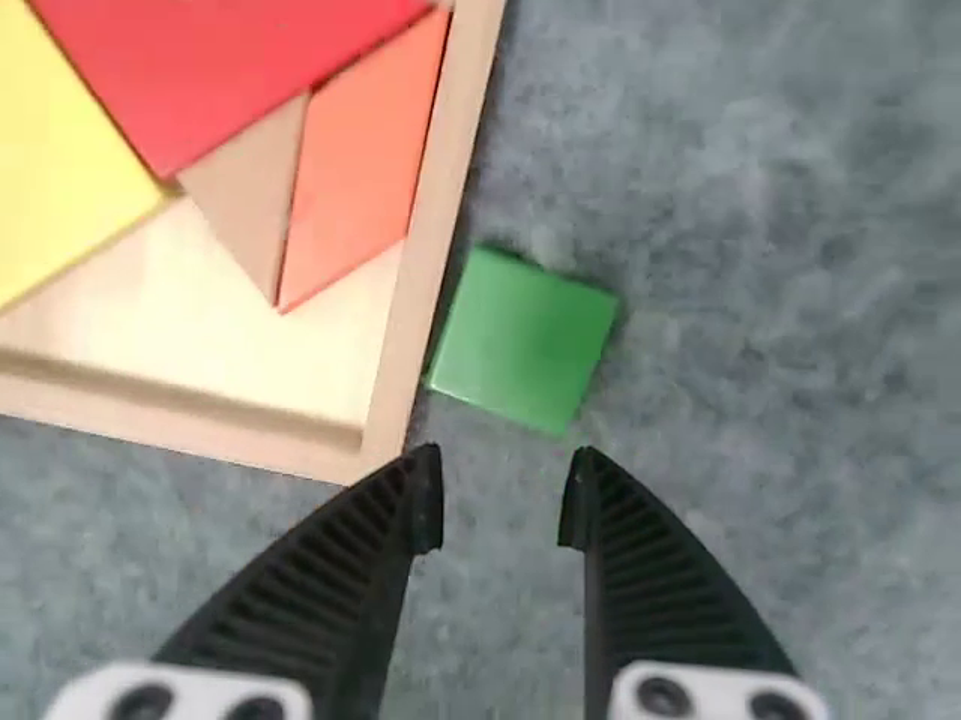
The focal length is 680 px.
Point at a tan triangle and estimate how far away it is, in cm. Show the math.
Pixel: (242, 183)
Opposite edges: (179, 181), (291, 198)
Apparent span = sqrt((291 - 179)^2 + (198 - 181)^2) = 113 px
Actual span: about 2.3 cm
Distance = focal length * actual span / apparent span = 680 * 2.3 / 113 = 13.8 cm
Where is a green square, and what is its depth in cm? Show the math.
Pixel: (526, 330)
Opposite edges: (450, 315), (592, 368)
Apparent span = sqrt((592 - 450)^2 + (368 - 315)^2) = 152 px
Actual span: about 3.5 cm
Distance = focal length * actual span / apparent span = 680 * 3.5 / 152 = 15.7 cm
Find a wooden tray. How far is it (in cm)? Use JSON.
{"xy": [152, 345], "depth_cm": 15.8}
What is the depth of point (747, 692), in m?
0.074
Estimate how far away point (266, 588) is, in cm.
8.8
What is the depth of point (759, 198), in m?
0.155
